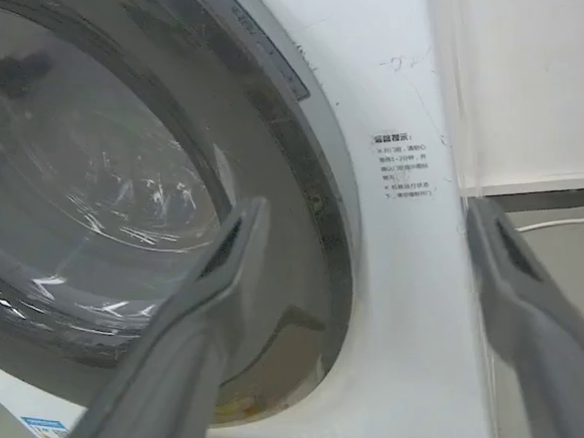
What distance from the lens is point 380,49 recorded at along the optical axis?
24.6 centimetres

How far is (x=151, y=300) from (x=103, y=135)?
16.3cm

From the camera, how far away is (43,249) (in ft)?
1.646

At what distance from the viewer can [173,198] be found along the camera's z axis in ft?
1.377

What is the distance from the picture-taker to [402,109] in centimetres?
26.3

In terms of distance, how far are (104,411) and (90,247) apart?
1.496ft

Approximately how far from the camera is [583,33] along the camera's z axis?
0.668 metres

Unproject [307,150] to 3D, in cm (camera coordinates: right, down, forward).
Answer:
(0.8, -3.5, 25.0)

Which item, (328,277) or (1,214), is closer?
(328,277)

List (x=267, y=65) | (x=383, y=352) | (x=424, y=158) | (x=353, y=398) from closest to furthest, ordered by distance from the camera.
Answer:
(x=267, y=65)
(x=424, y=158)
(x=383, y=352)
(x=353, y=398)

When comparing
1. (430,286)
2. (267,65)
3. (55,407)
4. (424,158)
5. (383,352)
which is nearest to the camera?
(267,65)

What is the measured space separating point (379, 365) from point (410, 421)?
0.287 feet

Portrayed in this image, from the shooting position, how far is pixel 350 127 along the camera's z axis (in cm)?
28.0

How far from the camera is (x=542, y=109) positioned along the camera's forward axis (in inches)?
29.85

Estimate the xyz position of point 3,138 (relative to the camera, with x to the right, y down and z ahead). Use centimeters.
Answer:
(-24.1, -6.8, 43.9)

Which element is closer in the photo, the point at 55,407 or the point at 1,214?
the point at 1,214

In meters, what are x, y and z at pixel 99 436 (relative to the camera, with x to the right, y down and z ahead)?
(-0.024, 0.027, 0.066)

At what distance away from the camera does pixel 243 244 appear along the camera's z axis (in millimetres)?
101

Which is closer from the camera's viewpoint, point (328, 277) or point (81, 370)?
point (328, 277)

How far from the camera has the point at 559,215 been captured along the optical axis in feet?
2.830

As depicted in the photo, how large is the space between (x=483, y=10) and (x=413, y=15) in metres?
0.557

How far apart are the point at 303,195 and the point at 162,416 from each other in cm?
20.2

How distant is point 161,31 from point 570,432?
9.15 inches
